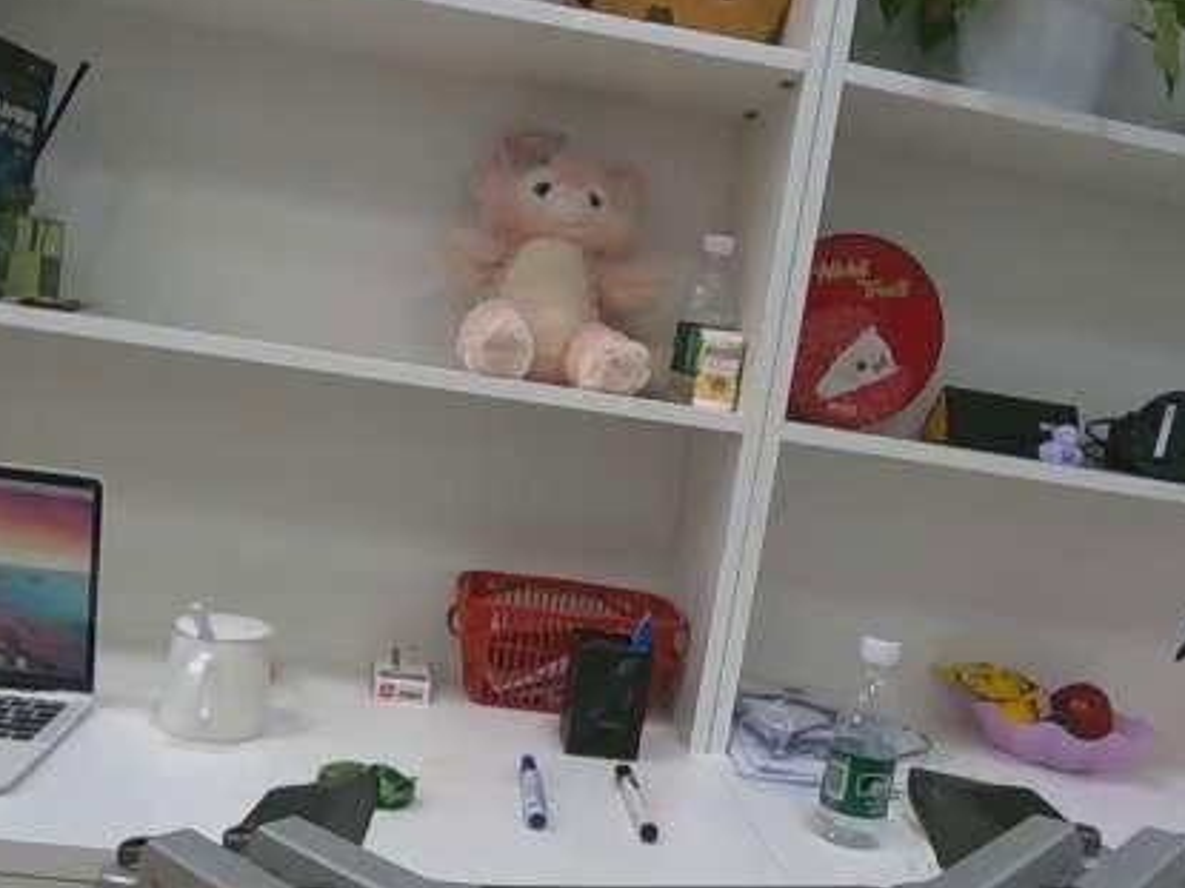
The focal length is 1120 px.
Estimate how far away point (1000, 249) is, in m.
1.343
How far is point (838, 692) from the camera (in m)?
1.388
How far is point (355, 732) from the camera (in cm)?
104.4
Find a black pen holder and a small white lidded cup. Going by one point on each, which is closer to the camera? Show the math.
Black pen holder: at (606, 692), depth ≈ 107.1 cm
Small white lidded cup: at (221, 675), depth ≈ 95.3 cm
Compare the depths: 95.3 < 107.1
Answer: small white lidded cup
